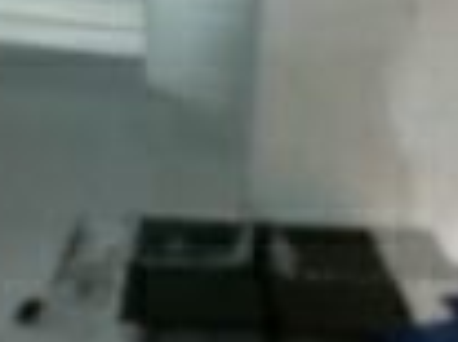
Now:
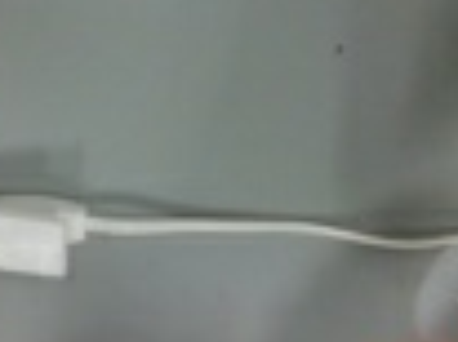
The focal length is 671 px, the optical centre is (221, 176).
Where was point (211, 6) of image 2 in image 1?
out of view
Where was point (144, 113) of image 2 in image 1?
out of view
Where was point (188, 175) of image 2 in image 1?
out of view
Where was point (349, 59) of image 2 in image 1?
out of view
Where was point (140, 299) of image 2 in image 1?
out of view
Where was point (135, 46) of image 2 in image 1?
out of view
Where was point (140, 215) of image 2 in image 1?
out of view
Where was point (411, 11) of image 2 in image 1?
out of view
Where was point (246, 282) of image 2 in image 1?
out of view
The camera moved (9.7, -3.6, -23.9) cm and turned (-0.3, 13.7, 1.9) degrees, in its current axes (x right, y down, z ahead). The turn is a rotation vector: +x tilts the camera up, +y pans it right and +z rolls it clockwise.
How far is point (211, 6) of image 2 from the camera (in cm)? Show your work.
Match in image 1: out of view, so can't triangulate
Depth ≈ 29.1 cm
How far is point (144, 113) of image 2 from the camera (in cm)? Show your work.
Match in image 1: out of view, so can't triangulate
Depth ≈ 30.9 cm
